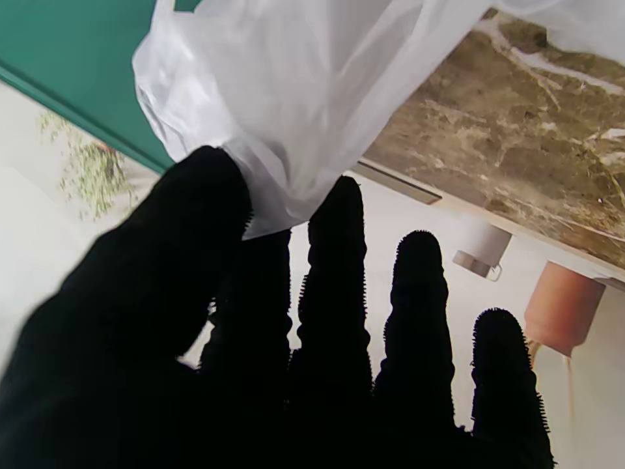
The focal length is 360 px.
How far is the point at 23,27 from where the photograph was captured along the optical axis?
7.35 inches

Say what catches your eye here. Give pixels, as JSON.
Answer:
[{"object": "glove", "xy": [278, 98]}]

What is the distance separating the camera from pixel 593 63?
180mm

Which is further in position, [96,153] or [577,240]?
[96,153]

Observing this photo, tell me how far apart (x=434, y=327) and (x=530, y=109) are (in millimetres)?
191

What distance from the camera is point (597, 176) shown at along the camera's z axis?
258 millimetres

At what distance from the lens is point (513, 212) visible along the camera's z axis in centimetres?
38.0

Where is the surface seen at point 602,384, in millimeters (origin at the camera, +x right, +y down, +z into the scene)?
(333, 173, 404)

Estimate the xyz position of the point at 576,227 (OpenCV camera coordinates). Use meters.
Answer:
(0.252, -0.007, 0.340)

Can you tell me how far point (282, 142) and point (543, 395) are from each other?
47.2 centimetres

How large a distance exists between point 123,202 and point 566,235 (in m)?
0.644

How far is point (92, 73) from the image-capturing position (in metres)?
0.209

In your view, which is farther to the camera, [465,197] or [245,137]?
[465,197]

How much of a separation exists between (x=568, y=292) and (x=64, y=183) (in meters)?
0.826

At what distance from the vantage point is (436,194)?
45.6 cm

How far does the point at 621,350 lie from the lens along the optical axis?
1.347 ft

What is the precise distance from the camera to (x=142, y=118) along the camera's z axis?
241 millimetres

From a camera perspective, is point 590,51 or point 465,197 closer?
point 590,51
